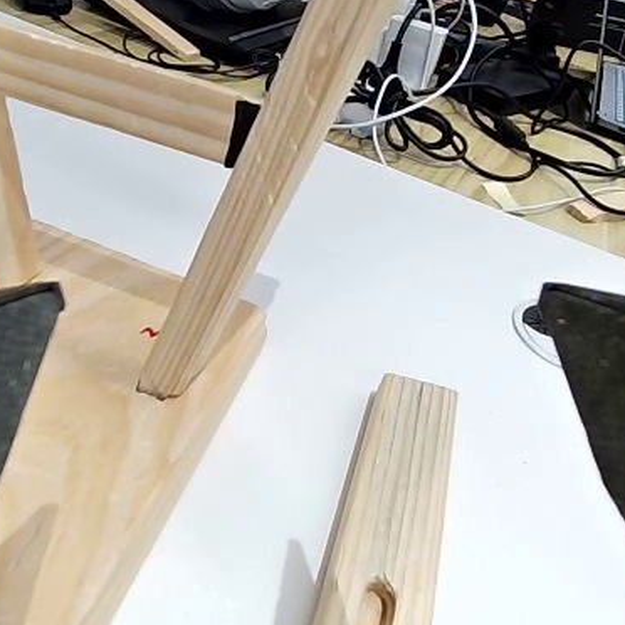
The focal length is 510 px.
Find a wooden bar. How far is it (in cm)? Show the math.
Pixel: (380, 570)
Edge pixels: (342, 504), (442, 526)
Size in pixels = sqrt((442 - 342)**2 + (526 - 504)**2) = 102 px
Actual size ~ 3.7 cm
Depth = focal length * actual size / size in pixels = 510 * 3.7 / 102 = 18.5 cm
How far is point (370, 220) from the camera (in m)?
0.370
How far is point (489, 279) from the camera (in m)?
0.341
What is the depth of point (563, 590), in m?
0.197
